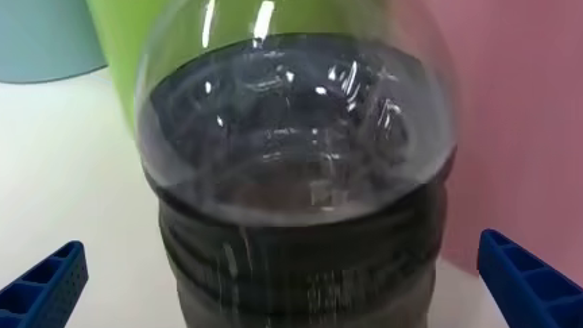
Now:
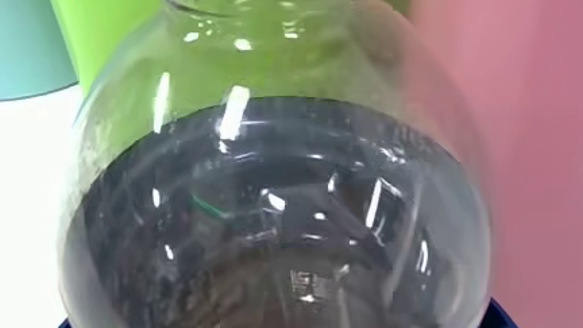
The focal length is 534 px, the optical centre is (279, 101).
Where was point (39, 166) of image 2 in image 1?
[70, 137]
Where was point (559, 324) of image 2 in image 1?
hidden
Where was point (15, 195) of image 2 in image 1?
[49, 160]
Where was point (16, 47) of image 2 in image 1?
[51, 33]
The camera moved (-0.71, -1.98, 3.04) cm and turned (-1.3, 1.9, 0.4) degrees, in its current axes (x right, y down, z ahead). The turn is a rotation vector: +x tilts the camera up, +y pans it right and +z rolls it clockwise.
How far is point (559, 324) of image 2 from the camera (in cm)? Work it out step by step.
Match in image 1: hidden, so can't triangulate
Depth: about 17.0 cm
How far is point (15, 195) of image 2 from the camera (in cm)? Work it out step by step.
Match in image 1: (49, 160)
Lens distortion: small
Without the rotation = (49, 160) rotated by (1.3, -1.9, -0.4) degrees = (29, 150)
Shift in y = 150 - 195 = -45 px
Pixels from centre = 150 - 101 = 49 px
Depth = (focal length * move down - pixels from centre * move ahead) / shift = (534 * (-1.98) - 49 * 3.04) / (-45) = (-1057.32 - 148.96) / (-45) = -1206.28 / (-45) = 26.8 cm
